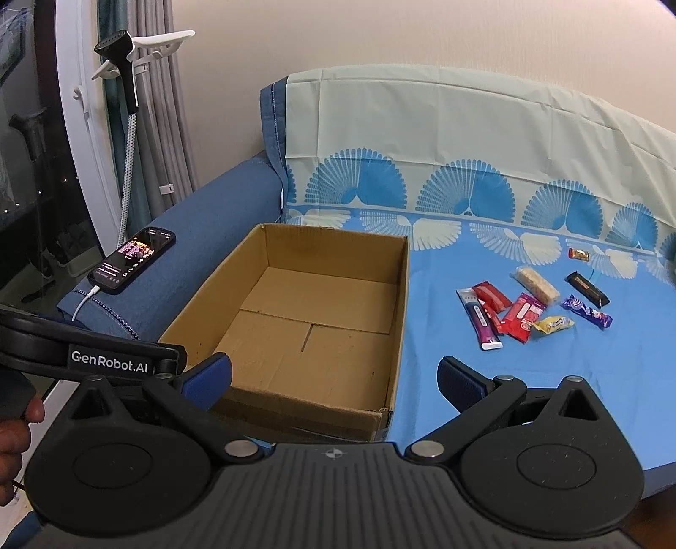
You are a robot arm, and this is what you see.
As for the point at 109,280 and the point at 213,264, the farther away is the point at 213,264.
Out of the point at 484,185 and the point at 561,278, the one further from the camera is the point at 484,185.
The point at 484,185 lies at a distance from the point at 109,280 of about eighty-four centimetres.
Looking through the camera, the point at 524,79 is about fifty-nine centimetres away.
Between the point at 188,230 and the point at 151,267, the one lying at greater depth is the point at 188,230.
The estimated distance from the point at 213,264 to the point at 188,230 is eight centimetres.
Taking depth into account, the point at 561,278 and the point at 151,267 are eighty-four centimetres apart.
